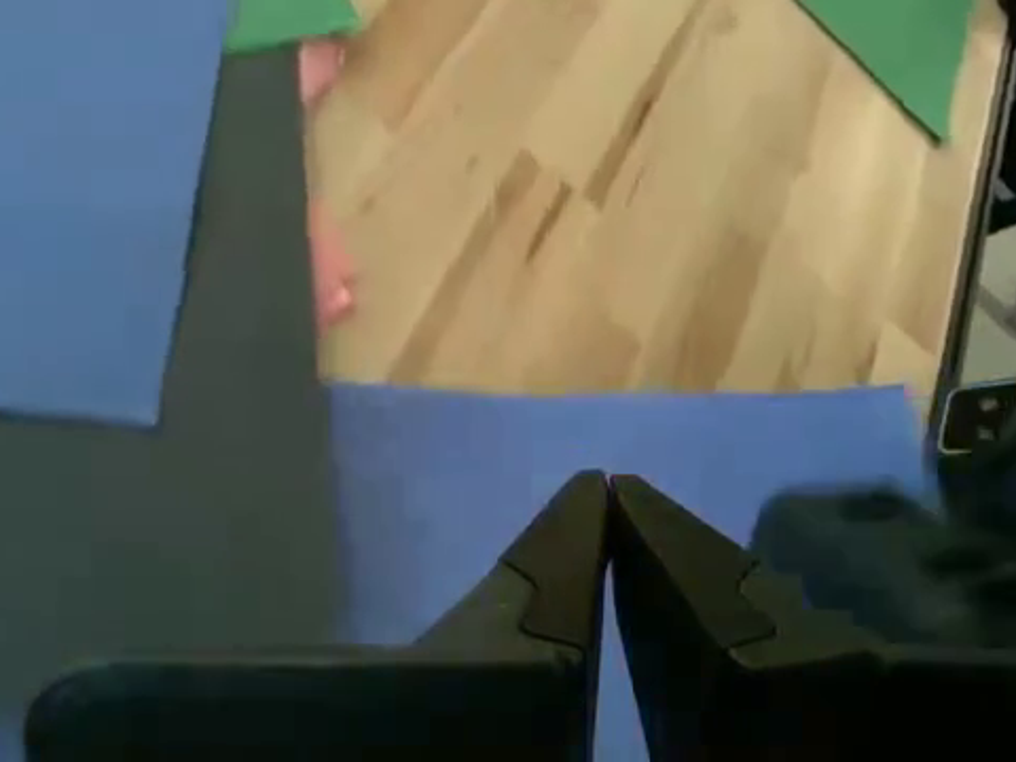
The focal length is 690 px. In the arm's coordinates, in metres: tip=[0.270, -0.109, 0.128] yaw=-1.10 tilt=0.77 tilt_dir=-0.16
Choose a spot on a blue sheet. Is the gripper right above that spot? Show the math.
Blue sheet: pixel (34, 98)
Where the gripper would land: (365, 534)
Offset right in the image ≈ -0.106 m
Offset up in the image ≈ 0.122 m
Image right, in the arm's axes = (cos(yaw), sin(yaw)) = (cos(-1.10), sin(-1.10)) = (0.454, -0.891)
Image up, in the arm's axes = (-sin(yaw), cos(yaw)) = (0.891, 0.454)
Move = offset right × image right + offset up × image up = -0.106 × (0.454, -0.891) + 0.122 × (0.891, 0.454) = (0.061, 0.150) m
Goal = tip + move = (0.270, -0.109) + (0.061, 0.150) = (0.331, 0.041) m
Length of the move = √(0.061² + 0.150²) = 0.162 m
Lined up (within 0.02 m)? 0.162 ≥ 0.02, so no
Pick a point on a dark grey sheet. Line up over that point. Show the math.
Dark grey sheet: pixel (68, 542)
Where the gripper would land: (365, 534)
Offset right in the image ≈ -0.081 m
Offset up in the image ≈ -0.004 m
Image right, in the arm's axes = (cos(yaw), sin(yaw)) = (cos(-1.10), sin(-1.10)) = (0.454, -0.891)
Image up, in the arm's axes = (-sin(yaw), cos(yaw)) = (0.891, 0.454)
Move = offset right × image right + offset up × image up = -0.081 × (0.454, -0.891) + (-0.004) × (0.891, 0.454) = (-0.040, 0.070) m
Goal = tip + move = (0.270, -0.109) + (-0.040, 0.070) = (0.230, -0.039) m
Length of the move = √((-0.040)² + 0.070²) = 0.081 m
Lined up already (within 0.02 m)? 0.081 ≥ 0.02, so no
